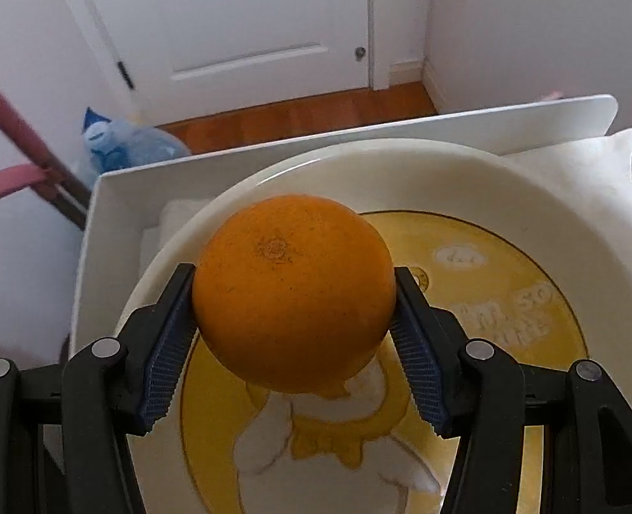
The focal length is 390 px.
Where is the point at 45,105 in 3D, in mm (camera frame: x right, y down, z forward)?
(-594, -300, 663)

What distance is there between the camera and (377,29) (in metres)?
0.98

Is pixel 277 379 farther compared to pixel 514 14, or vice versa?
pixel 514 14

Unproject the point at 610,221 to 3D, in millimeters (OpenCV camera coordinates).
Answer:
(151, -9, 160)

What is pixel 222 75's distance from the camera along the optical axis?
104.7 cm

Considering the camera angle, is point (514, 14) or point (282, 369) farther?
point (514, 14)

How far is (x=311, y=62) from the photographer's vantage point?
1.06m

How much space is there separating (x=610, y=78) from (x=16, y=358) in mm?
1048

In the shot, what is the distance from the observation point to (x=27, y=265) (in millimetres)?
597

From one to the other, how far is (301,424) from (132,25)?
106.6 cm

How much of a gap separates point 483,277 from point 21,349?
0.73m

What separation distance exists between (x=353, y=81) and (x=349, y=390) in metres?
1.19

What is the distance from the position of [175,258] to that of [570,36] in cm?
65.0

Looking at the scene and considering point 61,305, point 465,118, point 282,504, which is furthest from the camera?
point 61,305

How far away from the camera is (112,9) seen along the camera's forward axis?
2.502 feet

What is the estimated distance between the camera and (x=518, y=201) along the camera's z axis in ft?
0.48

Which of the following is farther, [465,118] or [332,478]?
[465,118]

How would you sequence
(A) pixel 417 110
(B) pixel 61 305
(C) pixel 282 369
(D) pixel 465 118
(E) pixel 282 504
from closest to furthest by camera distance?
(C) pixel 282 369
(E) pixel 282 504
(D) pixel 465 118
(B) pixel 61 305
(A) pixel 417 110

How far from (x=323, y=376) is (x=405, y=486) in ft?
0.23

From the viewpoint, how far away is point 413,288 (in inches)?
4.12

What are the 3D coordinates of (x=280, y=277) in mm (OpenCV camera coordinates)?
(-8, 5, 89)

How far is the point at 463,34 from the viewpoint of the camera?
80.4 cm

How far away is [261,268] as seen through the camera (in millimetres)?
90
